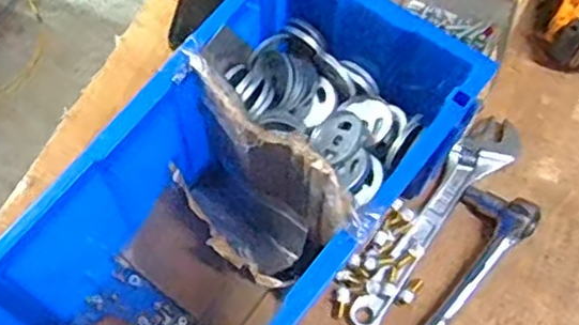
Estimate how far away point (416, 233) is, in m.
0.628
